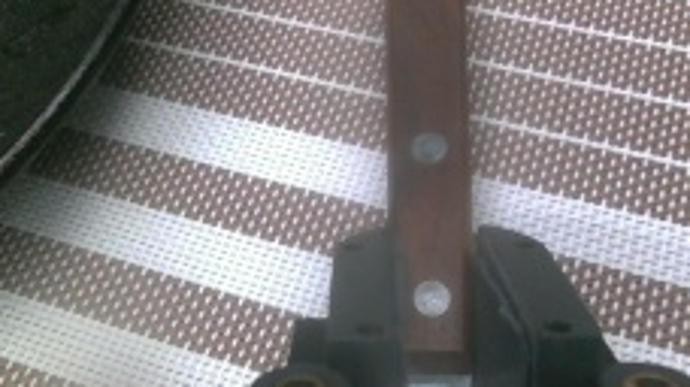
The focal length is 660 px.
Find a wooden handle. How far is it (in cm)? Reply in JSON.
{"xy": [431, 207], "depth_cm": 9.3}
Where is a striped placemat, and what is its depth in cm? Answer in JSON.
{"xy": [55, 358], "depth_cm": 11.1}
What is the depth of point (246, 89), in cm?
12.9
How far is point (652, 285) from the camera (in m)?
0.11
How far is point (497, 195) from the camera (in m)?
0.12
